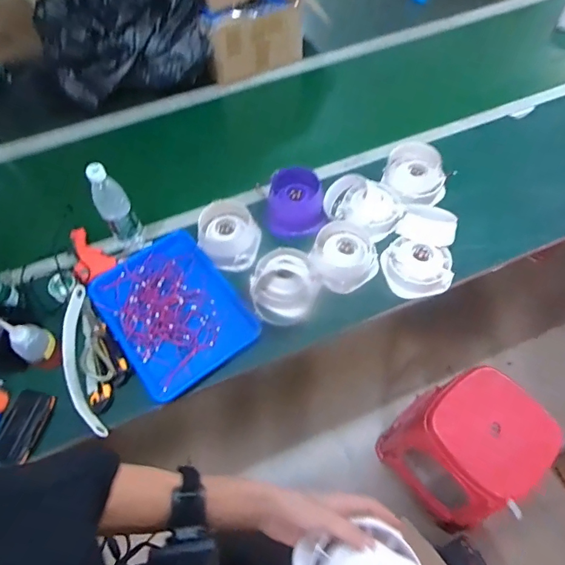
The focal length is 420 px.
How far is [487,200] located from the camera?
102.6cm

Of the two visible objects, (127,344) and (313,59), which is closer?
(127,344)

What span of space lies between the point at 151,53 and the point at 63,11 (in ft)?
0.851

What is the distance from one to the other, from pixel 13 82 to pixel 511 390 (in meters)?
1.666

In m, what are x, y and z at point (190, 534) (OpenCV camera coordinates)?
(-0.096, 0.263, 0.436)

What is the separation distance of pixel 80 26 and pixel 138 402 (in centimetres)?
96.9

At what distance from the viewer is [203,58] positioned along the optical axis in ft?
3.778

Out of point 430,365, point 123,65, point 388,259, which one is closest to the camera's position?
point 388,259

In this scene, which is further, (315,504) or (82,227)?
(82,227)

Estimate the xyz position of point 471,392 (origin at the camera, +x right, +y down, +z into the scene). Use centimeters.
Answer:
(48.4, 28.1, 107.2)

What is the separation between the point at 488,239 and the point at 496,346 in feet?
2.212

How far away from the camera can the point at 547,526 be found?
1.373m

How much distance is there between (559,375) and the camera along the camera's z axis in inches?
64.09

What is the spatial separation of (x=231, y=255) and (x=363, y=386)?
0.883 m

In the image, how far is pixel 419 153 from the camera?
0.982 meters

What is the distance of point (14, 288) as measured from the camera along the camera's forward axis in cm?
91.8

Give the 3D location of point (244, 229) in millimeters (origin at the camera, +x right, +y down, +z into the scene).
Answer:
(-83, -116, 917)

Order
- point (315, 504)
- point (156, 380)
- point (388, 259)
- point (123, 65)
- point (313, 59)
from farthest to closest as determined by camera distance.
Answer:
point (313, 59), point (123, 65), point (388, 259), point (156, 380), point (315, 504)

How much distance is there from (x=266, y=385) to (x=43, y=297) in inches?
35.15

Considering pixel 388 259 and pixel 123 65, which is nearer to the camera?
pixel 388 259

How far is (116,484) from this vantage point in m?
0.396

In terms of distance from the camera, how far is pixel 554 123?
3.630ft

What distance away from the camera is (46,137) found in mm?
1177
